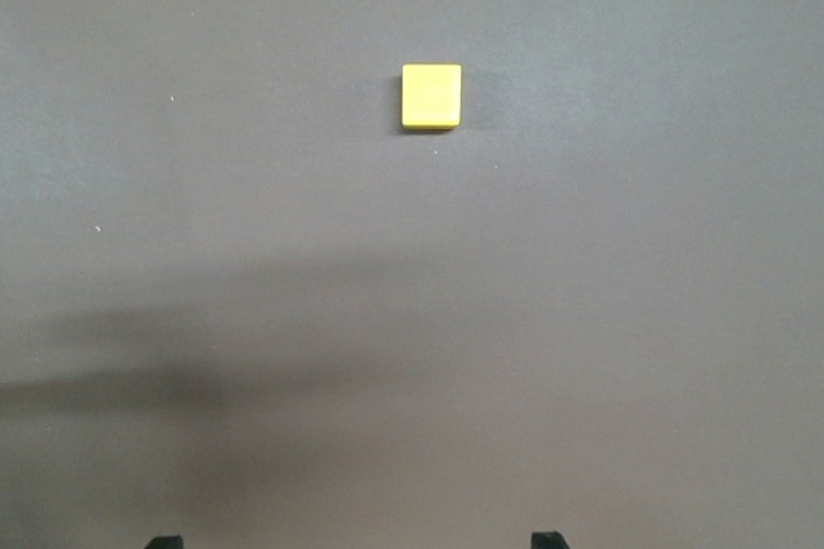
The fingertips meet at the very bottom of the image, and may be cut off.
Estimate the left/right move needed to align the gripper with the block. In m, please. right 0.042
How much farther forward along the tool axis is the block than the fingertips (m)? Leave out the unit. 0.371
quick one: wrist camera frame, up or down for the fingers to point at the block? up
